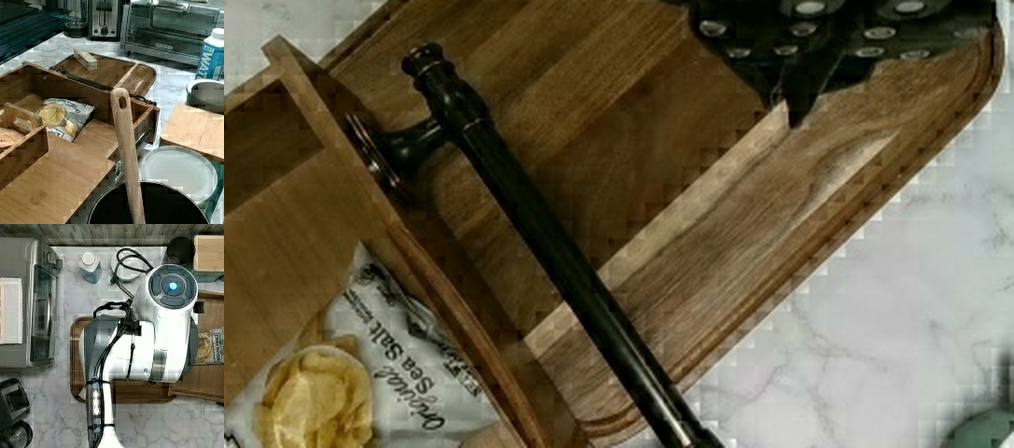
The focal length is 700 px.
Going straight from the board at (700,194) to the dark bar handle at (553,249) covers 5 inches.
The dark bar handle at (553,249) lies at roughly 14 inches from the camera.
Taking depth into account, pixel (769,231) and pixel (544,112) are 6 inches apart.
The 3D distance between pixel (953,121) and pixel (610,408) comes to 11 inches.
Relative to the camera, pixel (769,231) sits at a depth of 17 inches.
